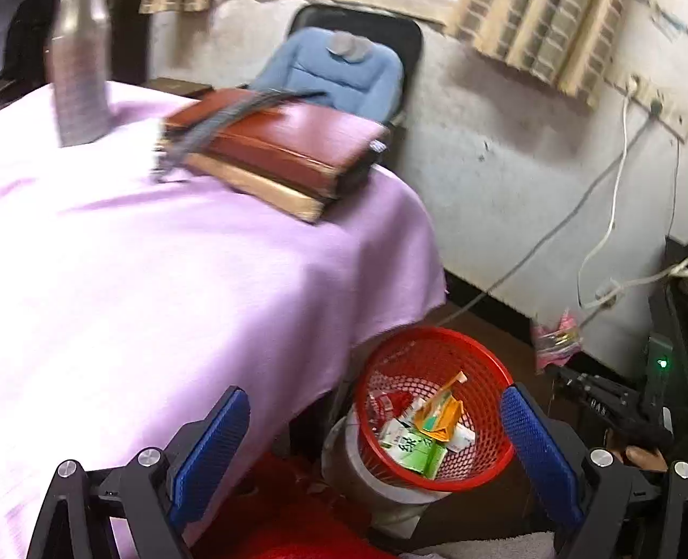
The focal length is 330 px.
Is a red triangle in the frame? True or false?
False.
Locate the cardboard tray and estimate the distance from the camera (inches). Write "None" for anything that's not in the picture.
None
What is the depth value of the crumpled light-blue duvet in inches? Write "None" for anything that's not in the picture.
None
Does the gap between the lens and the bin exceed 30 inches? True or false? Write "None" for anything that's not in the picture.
False.
